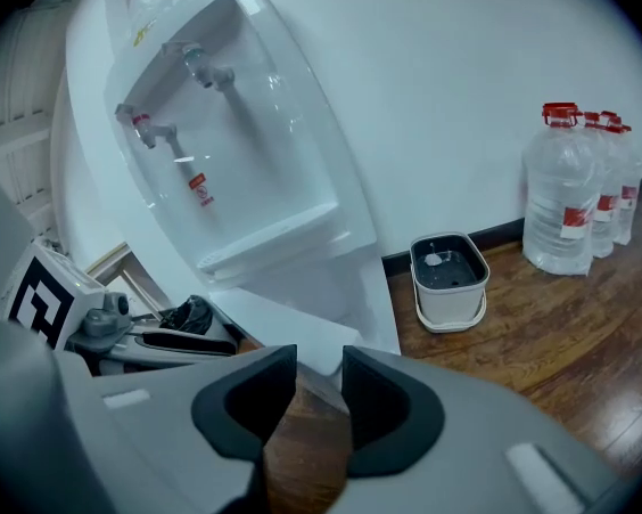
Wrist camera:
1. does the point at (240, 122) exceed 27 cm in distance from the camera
no
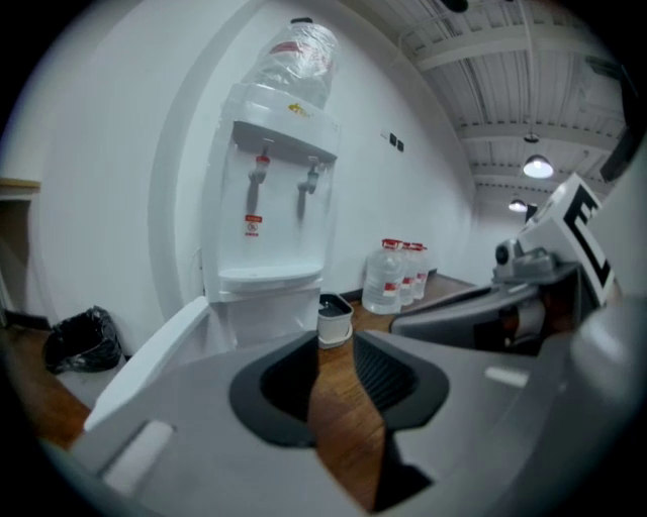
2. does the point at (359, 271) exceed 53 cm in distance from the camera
yes
